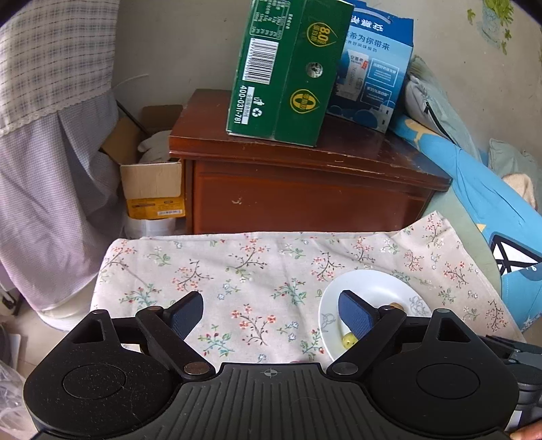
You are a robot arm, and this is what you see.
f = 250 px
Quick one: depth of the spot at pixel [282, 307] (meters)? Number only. 0.32
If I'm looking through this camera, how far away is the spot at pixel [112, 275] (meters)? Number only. 0.30
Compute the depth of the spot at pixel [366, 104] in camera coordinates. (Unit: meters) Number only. 0.50
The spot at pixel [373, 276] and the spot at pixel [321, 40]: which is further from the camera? spot at pixel [373, 276]
